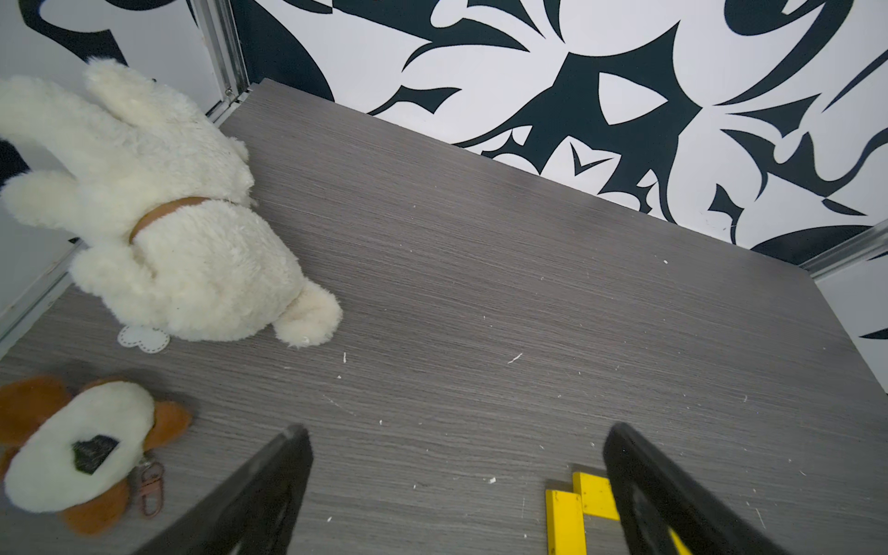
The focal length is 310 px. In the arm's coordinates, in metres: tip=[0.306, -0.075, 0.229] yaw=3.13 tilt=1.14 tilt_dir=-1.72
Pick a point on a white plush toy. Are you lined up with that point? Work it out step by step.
White plush toy: pixel (168, 230)
Where the gripper would land, going straight down: (376, 492)
Gap right in the picture ≈ -0.181 m
Gap up in the picture ≈ 0.140 m
Picture right, in the arm's axes = (cos(yaw), sin(yaw)) = (cos(3.13), sin(3.13)) = (-1.000, 0.012)
Picture up, in the arm's axes = (-sin(yaw), cos(yaw)) = (-0.012, -1.000)
Move = gap right · picture right + gap up · picture up = -0.181 · (-1.000, 0.012) + 0.140 · (-0.012, -1.000) = (0.179, -0.142) m
Goal = tip + move = (0.306, -0.075) + (0.179, -0.142) = (0.485, -0.217) m
Distance to move = √(0.179² + (-0.142)²) = 0.228 m
Lined up (within 0.02 m)? 0.228 ≥ 0.02, so no
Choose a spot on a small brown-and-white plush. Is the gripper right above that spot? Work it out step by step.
Small brown-and-white plush: pixel (81, 451)
Where the gripper would land, going straight down: (376, 492)
Gap right in the picture ≈ -0.194 m
Gap up in the picture ≈ 0.015 m
Picture right, in the arm's axes = (cos(yaw), sin(yaw)) = (cos(3.13), sin(3.13)) = (-1.000, 0.012)
Picture up, in the arm's axes = (-sin(yaw), cos(yaw)) = (-0.012, -1.000)
Move = gap right · picture right + gap up · picture up = -0.194 · (-1.000, 0.012) + 0.015 · (-0.012, -1.000) = (0.194, -0.017) m
Goal = tip + move = (0.306, -0.075) + (0.194, -0.017) = (0.500, -0.092) m
Distance to move = √(0.194² + (-0.017)²) = 0.195 m
Lined up (within 0.02 m)? 0.195 ≥ 0.02, so no
